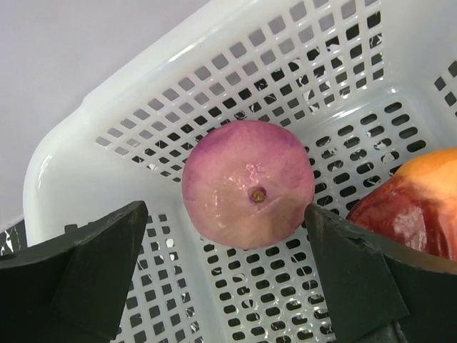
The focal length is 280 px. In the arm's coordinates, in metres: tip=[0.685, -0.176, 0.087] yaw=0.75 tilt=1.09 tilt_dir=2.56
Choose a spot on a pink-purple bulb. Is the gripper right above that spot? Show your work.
Pink-purple bulb: at (248, 183)
Going straight down, the gripper lands at: (226, 210)
Error right in the picture ≈ 0.012 m
Error up in the picture ≈ 0.014 m
Picture right, in the arm's axes = (cos(yaw), sin(yaw)) = (cos(0.75), sin(0.75)) = (0.732, 0.682)
Picture up, in the arm's axes = (-sin(yaw), cos(yaw)) = (-0.682, 0.732)
Move = error right × picture right + error up × picture up = 0.012 × (0.732, 0.682) + 0.014 × (-0.682, 0.732) = (-0.001, 0.018) m
New position = tip + move = (0.685, -0.176) + (-0.001, 0.018) = (0.684, -0.158) m
Length of the move = √((-0.001)² + 0.018²) = 0.018 m
Lined up (within 0.02 m)? 0.018 < 0.02, so yes
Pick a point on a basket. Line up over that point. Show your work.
Basket: at (86, 128)
Going straight down, the gripper lands at: (226, 210)
Error right in the picture ≈ -0.072 m
Error up in the picture ≈ 0.043 m
Picture right, in the arm's axes = (cos(yaw), sin(yaw)) = (cos(0.75), sin(0.75)) = (0.732, 0.682)
Picture up, in the arm's axes = (-sin(yaw), cos(yaw)) = (-0.682, 0.732)
Move = error right × picture right + error up × picture up = -0.072 × (0.732, 0.682) + 0.043 × (-0.682, 0.732) = (-0.082, -0.018) m
New position = tip + move = (0.685, -0.176) + (-0.082, -0.018) = (0.603, -0.194) m
Length of the move = √((-0.082)² + (-0.018)²) = 0.084 m
Lined up before moving (within 0.02 m)? 0.084 ≥ 0.02, so no
